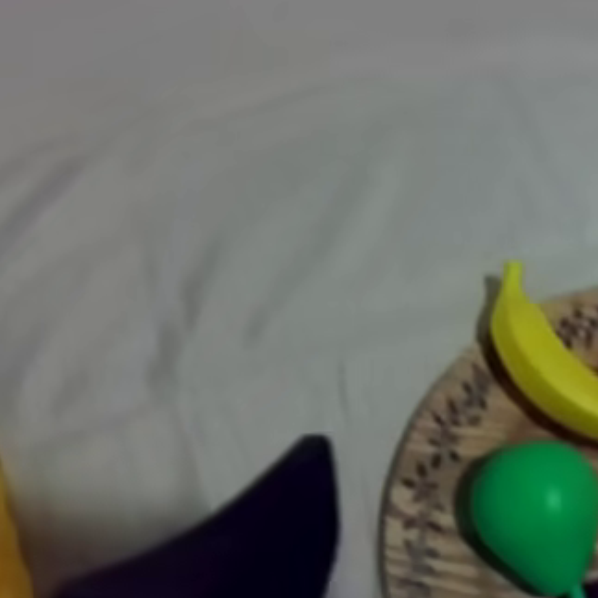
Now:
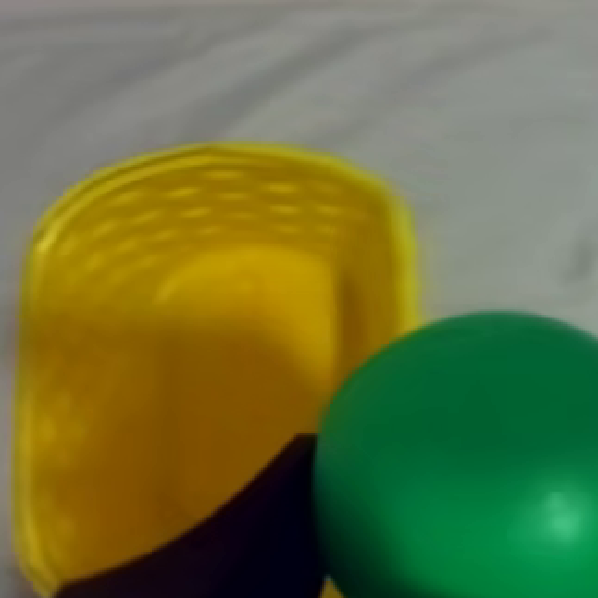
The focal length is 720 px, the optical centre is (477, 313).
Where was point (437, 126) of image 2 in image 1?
[19, 276]
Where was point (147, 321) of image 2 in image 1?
out of view
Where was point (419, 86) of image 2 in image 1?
[0, 243]
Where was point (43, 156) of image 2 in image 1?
out of view
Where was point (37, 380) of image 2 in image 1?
out of view
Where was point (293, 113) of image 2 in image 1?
out of view
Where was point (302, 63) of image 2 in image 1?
out of view
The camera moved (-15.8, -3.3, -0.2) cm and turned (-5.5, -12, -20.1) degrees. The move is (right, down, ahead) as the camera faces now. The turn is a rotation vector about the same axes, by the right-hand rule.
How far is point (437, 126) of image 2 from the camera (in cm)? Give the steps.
Match in image 1: (19, 276)
Lens distortion: too large to triangulate
Depth ~ 45.6 cm
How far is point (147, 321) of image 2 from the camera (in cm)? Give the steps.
Match in image 1: out of view, so can't triangulate
Depth ~ 40.0 cm
